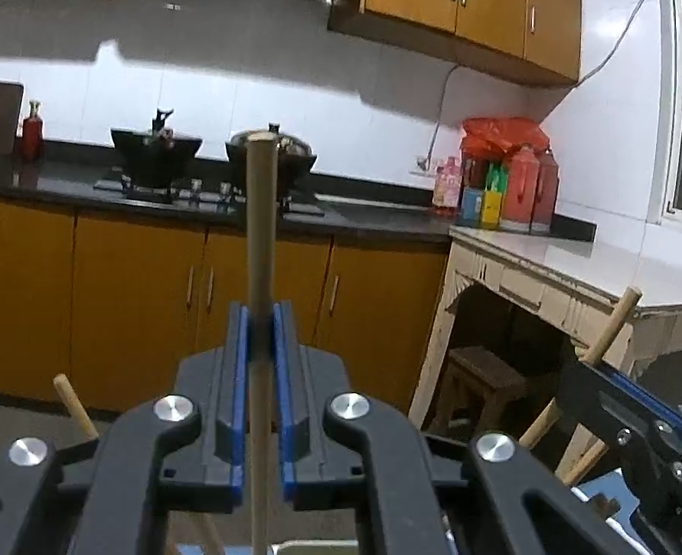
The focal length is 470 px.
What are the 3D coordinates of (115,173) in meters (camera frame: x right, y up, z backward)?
(-0.802, 0.358, -1.508)

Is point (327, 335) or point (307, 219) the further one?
point (327, 335)

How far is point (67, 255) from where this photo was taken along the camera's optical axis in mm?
1180

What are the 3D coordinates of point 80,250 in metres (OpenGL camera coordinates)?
(-0.733, 0.059, -1.188)

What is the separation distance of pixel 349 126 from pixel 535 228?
952 millimetres

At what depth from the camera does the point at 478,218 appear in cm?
203.2

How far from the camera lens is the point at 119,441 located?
0.064m

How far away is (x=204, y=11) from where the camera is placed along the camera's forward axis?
1589 mm

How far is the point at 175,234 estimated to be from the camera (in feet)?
4.169

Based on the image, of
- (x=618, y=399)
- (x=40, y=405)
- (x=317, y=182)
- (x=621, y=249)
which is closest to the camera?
(x=618, y=399)

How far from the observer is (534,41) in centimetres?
171.6

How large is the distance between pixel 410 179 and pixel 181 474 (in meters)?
2.114

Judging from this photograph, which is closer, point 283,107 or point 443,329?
point 443,329

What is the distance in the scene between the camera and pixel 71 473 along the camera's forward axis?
2.38 inches

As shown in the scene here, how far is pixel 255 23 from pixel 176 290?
112.9cm

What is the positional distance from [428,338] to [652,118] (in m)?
1.249

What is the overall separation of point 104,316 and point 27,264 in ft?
0.930

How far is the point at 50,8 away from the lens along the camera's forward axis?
4.477ft

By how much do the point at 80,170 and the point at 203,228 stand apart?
608 millimetres

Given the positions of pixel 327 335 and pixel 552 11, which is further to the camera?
pixel 552 11

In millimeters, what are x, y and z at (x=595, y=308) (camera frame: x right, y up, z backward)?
(566, -88, -935)

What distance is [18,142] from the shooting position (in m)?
1.470

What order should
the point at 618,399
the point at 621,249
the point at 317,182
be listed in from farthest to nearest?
the point at 317,182 → the point at 621,249 → the point at 618,399
